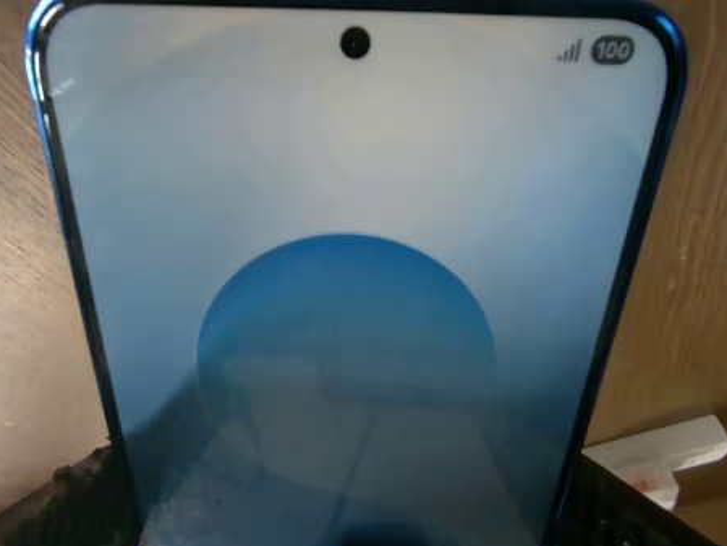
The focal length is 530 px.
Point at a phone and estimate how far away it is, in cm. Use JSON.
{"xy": [357, 170], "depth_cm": 6.4}
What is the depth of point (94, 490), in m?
0.076
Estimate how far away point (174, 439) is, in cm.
8.2
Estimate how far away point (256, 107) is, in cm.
6.2
